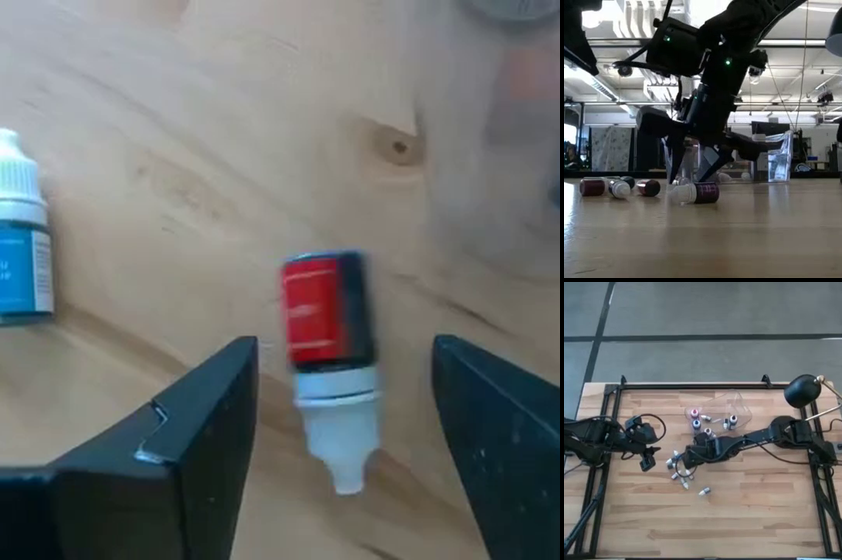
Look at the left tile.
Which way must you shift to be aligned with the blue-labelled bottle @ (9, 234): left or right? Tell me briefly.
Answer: I'm going with left.
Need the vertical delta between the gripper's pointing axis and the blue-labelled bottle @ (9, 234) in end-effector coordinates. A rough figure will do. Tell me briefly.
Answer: Should be 3 centimetres up.
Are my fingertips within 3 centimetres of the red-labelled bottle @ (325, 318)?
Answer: Yep.
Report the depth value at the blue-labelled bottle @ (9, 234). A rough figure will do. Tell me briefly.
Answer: It's about 11 centimetres away.
